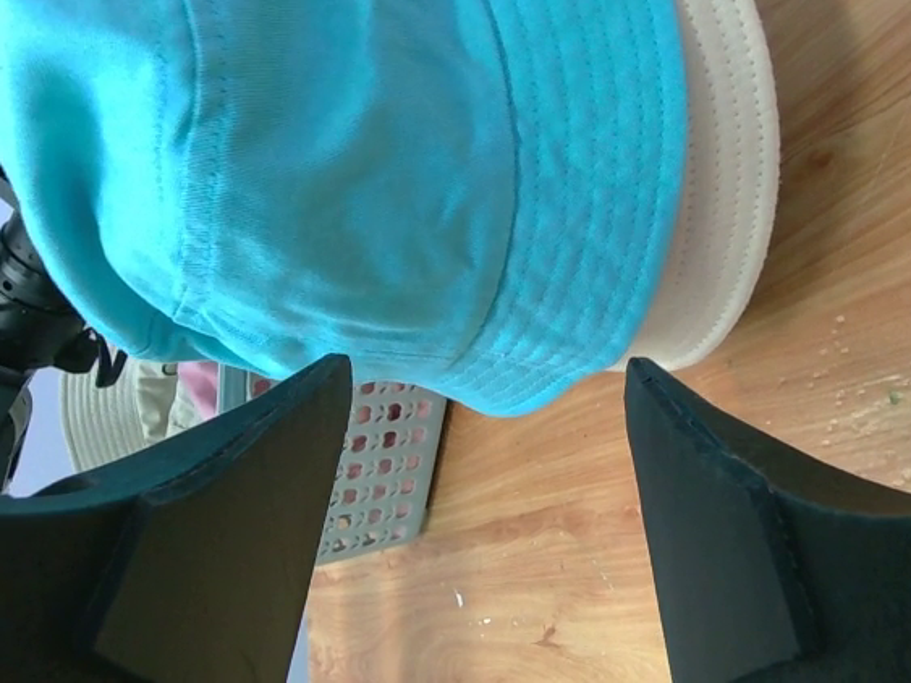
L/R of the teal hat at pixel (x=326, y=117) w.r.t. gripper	left
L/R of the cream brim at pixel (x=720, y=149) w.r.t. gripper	right
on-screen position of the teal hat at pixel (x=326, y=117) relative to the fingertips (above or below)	above
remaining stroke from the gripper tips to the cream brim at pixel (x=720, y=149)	7 centimetres
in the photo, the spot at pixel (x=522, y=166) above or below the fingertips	above
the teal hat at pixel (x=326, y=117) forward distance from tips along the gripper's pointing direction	5 centimetres
